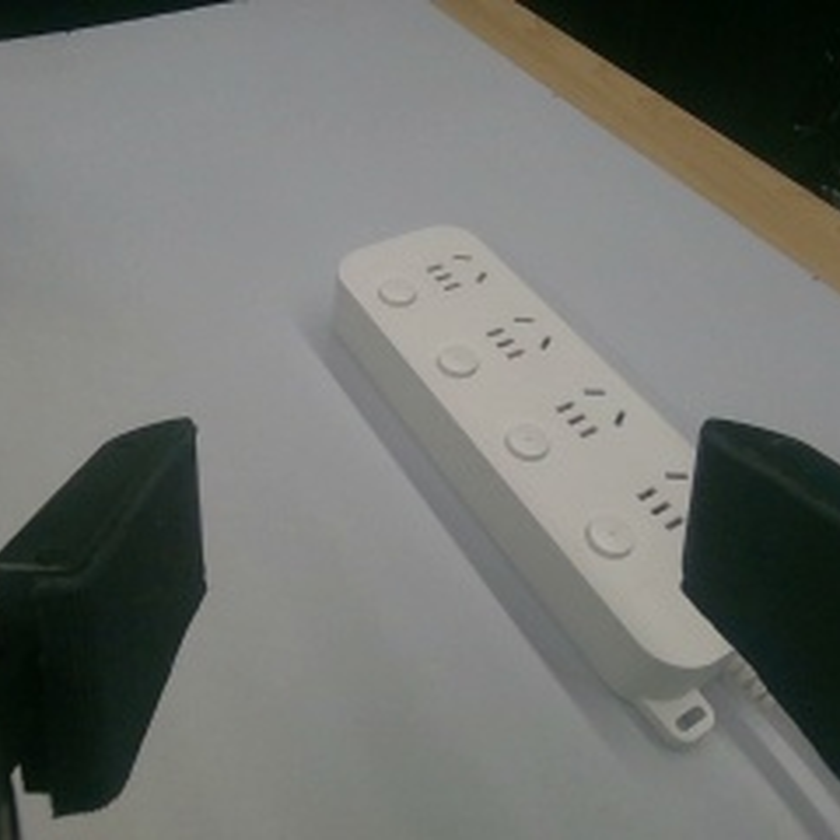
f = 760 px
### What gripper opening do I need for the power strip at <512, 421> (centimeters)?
around 7.4 cm

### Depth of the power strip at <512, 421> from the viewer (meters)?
around 0.264 m

